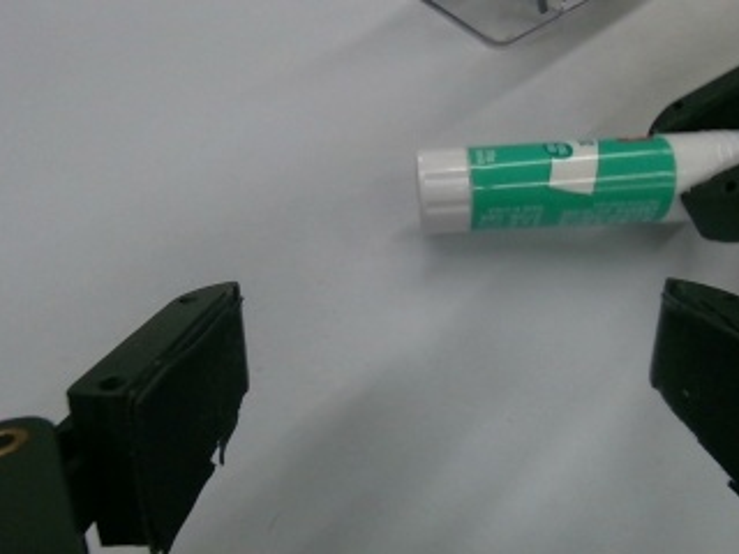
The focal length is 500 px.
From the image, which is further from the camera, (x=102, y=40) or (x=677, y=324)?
(x=102, y=40)

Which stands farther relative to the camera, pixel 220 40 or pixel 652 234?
pixel 220 40

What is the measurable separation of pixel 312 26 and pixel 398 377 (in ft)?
0.571

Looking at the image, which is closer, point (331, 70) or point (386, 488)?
point (386, 488)

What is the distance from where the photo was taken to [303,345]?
0.497ft

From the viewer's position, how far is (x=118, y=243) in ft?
0.565

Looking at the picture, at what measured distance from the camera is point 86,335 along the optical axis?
155mm

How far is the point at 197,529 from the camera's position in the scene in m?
0.127

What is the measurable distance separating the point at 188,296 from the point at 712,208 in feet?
0.433

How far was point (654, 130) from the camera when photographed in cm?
15.8

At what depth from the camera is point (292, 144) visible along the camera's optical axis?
19.5 cm

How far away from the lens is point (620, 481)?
0.422 ft

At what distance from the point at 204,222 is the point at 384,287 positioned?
0.067m

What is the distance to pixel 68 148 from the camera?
7.69 inches

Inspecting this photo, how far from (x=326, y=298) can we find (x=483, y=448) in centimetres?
6.5

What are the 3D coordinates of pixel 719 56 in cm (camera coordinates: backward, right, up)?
(-22.1, 16.2, 10.2)

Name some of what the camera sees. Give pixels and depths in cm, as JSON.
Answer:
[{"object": "glue stick", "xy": [555, 188], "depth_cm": 13.9}]

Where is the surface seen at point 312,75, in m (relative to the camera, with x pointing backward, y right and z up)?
(-0.216, -0.024, 0.087)
